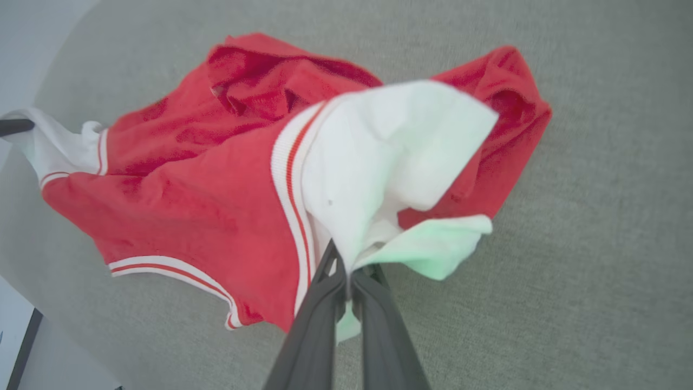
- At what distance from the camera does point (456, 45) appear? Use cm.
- ~19.5 centimetres
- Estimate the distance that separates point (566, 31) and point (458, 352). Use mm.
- ~224 millimetres
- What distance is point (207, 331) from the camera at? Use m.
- ~0.202 metres
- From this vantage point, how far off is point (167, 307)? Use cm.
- ~21.9 centimetres
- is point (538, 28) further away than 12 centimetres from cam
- yes
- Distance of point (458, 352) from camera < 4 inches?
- no
